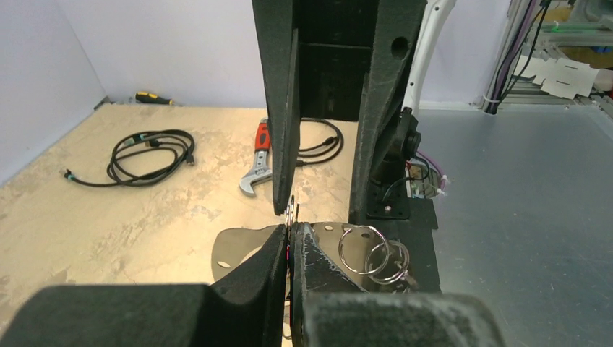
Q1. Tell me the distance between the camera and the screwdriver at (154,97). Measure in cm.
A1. 86.2 centimetres

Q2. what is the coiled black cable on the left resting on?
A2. the light tan work surface

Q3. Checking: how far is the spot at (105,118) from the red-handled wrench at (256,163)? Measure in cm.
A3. 47.9 centimetres

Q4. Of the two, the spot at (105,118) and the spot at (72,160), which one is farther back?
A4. The spot at (105,118)

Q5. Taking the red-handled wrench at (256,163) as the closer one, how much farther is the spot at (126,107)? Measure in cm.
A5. 21.5 centimetres

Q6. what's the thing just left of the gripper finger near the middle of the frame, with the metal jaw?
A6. It's an adjustable wrench with a red and black handle.

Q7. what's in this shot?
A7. A wrist-camera view of dark gripper fingers over a light tan work surface with coiled black cables and a few tools, next to a grey surface on the right.

